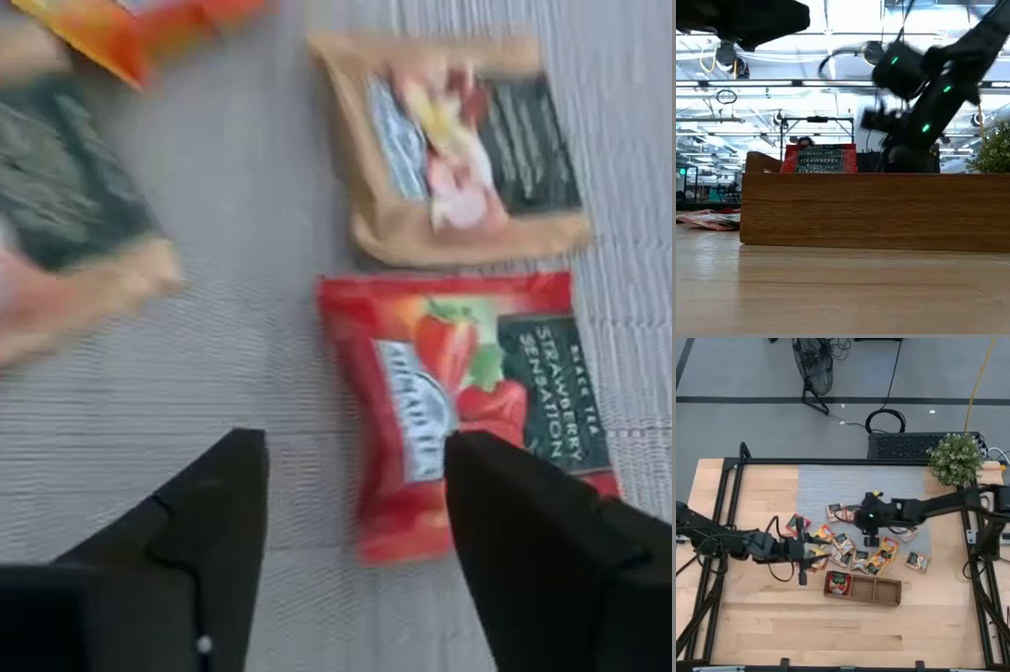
- Which way should the end effector shift to line up with the red tea packet at (478, 406), left or right?
- Right, judging by the image.
